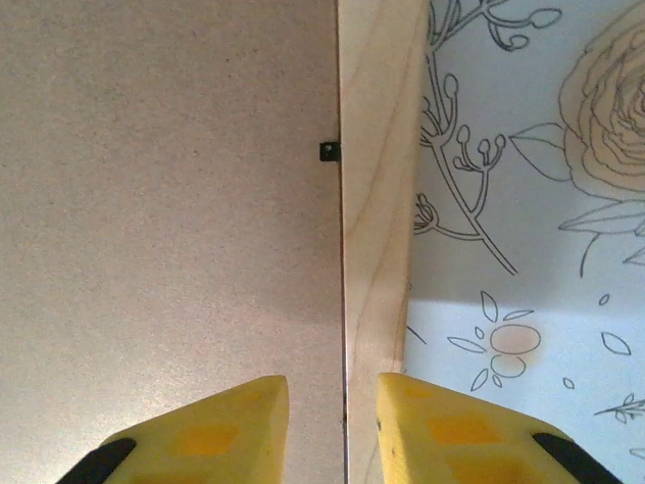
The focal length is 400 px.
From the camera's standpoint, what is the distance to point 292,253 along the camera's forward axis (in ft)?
0.354

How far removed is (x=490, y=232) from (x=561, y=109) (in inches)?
1.20

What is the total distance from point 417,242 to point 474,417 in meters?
0.044

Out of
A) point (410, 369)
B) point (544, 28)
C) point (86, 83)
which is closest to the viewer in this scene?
point (544, 28)

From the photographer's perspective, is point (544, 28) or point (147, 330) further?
point (147, 330)

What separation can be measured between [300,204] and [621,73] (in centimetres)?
7.2

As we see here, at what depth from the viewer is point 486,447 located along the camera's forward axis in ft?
0.198

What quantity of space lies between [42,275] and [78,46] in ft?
0.236

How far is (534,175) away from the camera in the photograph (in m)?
0.087

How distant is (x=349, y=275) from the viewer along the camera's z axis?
102mm

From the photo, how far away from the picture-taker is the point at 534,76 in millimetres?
78

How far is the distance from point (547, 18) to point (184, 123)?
3.18 inches

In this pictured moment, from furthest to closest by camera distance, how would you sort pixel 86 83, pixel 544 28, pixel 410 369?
pixel 410 369
pixel 86 83
pixel 544 28

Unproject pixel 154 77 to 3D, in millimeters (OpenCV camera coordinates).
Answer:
(-40, -39, 94)

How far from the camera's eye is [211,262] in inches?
4.45

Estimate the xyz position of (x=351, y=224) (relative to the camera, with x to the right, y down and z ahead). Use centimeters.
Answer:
(0.7, -0.4, 9.6)

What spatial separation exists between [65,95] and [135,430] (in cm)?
8.3

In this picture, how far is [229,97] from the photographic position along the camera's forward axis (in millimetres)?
93

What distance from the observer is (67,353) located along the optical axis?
13.8cm

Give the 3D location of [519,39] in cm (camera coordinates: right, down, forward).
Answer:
(3.8, -3.9, 7.6)

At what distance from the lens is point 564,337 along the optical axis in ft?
0.344

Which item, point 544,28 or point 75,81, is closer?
point 544,28

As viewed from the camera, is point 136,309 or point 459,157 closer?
point 459,157
